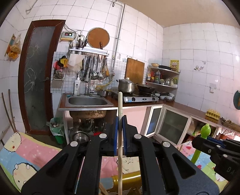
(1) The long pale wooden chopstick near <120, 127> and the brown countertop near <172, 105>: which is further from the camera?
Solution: I think the brown countertop.
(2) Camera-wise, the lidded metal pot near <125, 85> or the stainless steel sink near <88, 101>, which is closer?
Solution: Should be the stainless steel sink.
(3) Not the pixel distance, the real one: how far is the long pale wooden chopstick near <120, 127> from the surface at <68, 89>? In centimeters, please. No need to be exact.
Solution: approx 132 centimeters
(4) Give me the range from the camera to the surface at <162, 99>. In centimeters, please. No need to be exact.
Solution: Looks like 179 centimeters.
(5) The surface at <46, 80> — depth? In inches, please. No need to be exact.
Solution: It's roughly 39 inches from the lens.
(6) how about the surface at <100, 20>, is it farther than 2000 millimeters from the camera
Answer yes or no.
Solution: no
